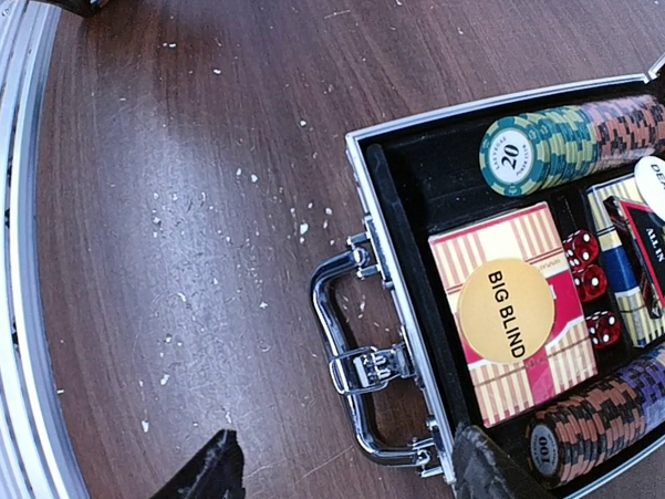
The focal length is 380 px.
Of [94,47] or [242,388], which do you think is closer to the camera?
[242,388]

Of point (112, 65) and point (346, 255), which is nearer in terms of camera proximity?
point (346, 255)

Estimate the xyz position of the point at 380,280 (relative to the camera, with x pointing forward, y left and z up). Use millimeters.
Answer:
(186, -24, -15)

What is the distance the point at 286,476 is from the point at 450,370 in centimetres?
10.5

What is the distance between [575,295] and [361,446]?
126mm

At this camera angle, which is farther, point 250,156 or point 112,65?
point 112,65

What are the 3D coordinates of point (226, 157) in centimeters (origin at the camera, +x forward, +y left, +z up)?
(20.4, 6.0, 5.2)

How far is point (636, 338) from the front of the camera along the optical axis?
0.148 metres

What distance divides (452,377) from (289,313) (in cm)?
8.6

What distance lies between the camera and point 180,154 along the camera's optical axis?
0.677ft

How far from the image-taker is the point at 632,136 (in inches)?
5.83

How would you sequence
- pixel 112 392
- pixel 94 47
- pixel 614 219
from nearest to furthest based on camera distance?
pixel 614 219, pixel 112 392, pixel 94 47

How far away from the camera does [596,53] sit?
8.01 inches

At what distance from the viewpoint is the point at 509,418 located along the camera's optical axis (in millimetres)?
145

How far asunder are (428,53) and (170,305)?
8.42 inches

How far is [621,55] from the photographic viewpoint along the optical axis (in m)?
0.203

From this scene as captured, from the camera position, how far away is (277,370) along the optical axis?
0.181 metres

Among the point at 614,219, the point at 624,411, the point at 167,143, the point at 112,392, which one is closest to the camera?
the point at 624,411

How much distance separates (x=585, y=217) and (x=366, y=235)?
0.396ft

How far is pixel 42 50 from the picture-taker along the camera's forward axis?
23.8 centimetres

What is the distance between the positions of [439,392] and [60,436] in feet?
0.769

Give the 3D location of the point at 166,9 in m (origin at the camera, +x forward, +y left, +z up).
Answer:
(0.232, 0.131, 0.187)

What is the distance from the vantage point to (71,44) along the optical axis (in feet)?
0.776
